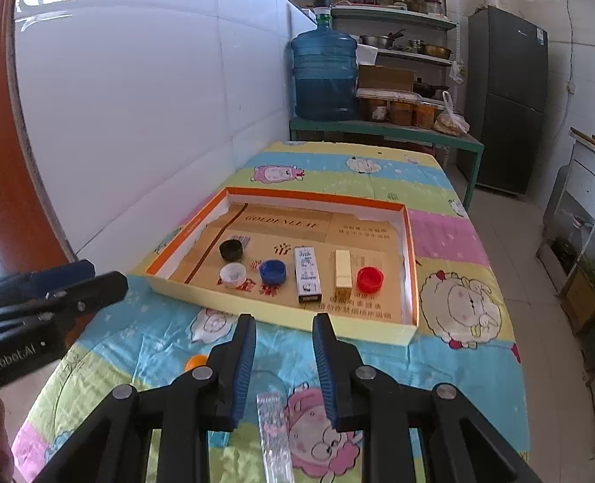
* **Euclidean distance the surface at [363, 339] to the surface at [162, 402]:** 210 mm
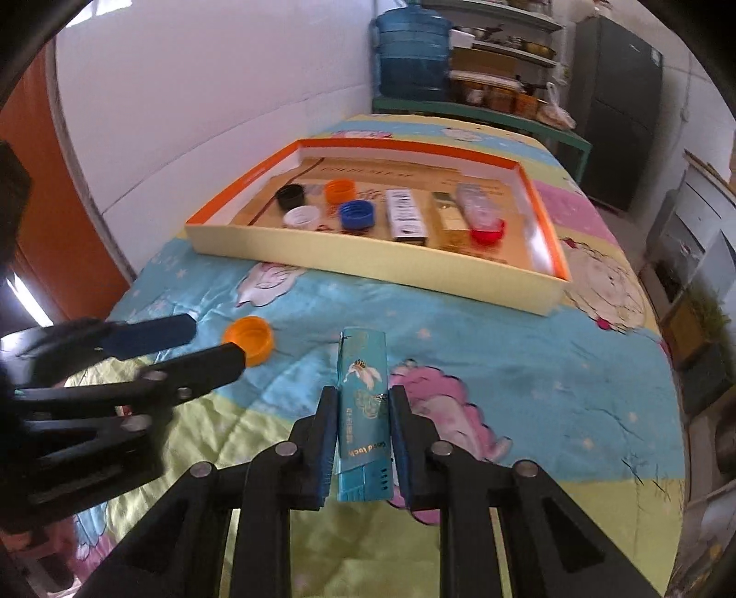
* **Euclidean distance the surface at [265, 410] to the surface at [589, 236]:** 351 mm
